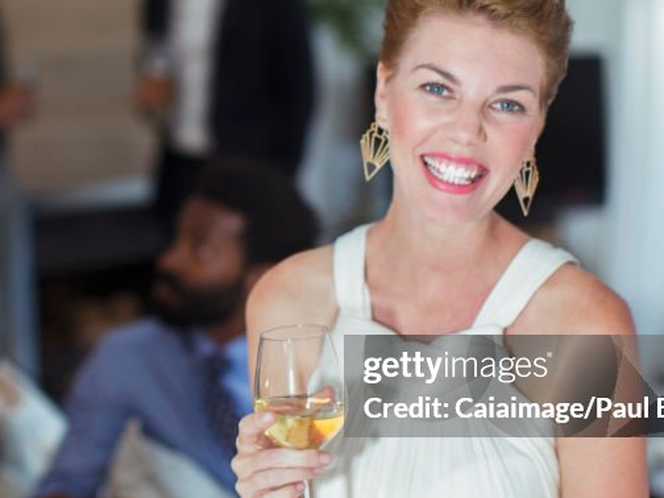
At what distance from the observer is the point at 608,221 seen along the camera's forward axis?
16.5 feet

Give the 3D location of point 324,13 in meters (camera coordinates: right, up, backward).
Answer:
(-0.03, 0.82, -4.79)

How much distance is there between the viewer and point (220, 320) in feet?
7.46

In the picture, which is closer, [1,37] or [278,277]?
[278,277]

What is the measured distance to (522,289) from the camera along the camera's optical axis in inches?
50.9

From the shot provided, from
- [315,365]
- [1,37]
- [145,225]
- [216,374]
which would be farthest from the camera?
[145,225]

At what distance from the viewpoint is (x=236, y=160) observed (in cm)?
237

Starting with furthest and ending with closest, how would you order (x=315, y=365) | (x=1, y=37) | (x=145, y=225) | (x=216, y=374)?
(x=145, y=225)
(x=1, y=37)
(x=216, y=374)
(x=315, y=365)

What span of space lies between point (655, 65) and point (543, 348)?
364 cm

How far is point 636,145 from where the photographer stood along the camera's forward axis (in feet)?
15.8

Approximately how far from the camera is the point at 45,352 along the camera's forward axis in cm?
440

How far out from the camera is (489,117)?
49.3 inches

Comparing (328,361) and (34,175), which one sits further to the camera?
(34,175)

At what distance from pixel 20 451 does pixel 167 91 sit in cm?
104

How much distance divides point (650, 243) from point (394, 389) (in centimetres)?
364

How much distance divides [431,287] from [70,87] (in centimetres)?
330

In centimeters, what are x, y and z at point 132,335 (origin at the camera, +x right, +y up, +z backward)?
(-34, -15, -230)

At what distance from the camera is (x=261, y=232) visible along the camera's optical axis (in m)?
2.27

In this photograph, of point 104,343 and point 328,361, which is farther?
point 104,343

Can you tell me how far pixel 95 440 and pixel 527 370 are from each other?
3.69 feet

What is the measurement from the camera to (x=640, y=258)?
4.87m

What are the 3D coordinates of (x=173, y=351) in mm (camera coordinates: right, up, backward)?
(-262, -169, -2257)

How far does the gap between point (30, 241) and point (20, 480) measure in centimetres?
197
